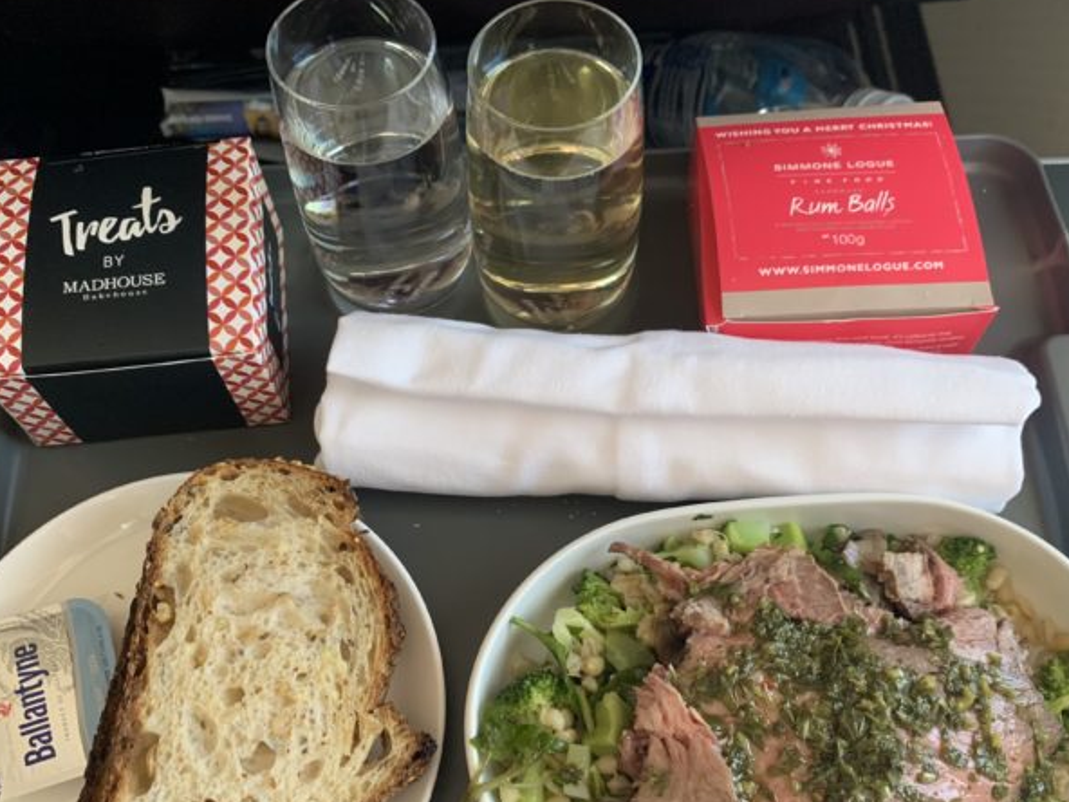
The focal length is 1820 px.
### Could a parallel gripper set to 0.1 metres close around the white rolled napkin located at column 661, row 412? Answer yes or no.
yes

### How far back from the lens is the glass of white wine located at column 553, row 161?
Its depth is about 0.524 metres.

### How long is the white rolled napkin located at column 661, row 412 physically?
Probably 0.206 metres.

